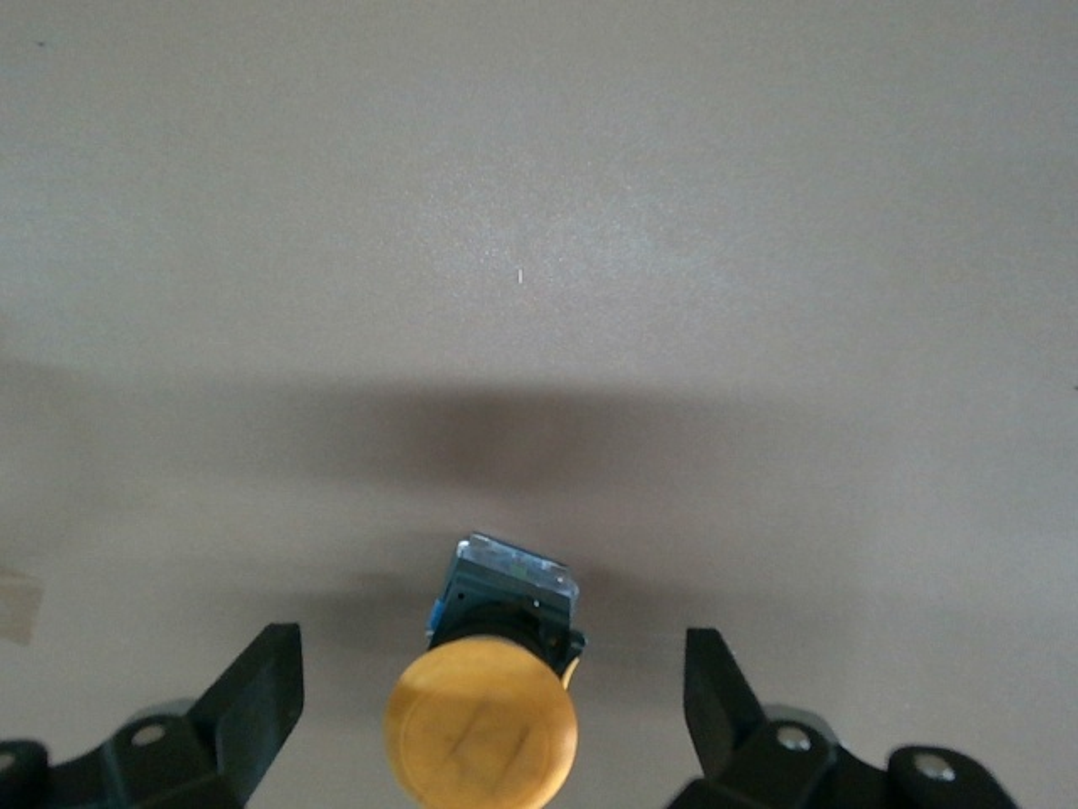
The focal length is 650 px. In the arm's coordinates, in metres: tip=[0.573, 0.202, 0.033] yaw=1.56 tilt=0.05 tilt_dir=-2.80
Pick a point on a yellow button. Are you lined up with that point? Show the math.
Yellow button: at (480, 717)
Going straight down, the gripper lands at: (500, 644)
Error right in the image ≈ -0.001 m
Error up in the image ≈ 0.003 m
Image right, in the arm's axes = (cos(yaw), sin(yaw)) = (cos(1.56), sin(1.56)) = (0.011, 1.000)
Image up, in the arm's axes = (-sin(yaw), cos(yaw)) = (-1.000, 0.011)
Move = error right × image right + error up × image up = -0.001 × (0.011, 1.000) + 0.003 × (-1.000, 0.011) = (-0.003, -0.001) m
Goal = tip + move = (0.573, 0.202) + (-0.003, -0.001) = (0.570, 0.201) m
Length of the move = √((-0.003)² + (-0.001)²) = 0.003 m
Lined up (within 0.02 m)? 0.003 < 0.02, so yes
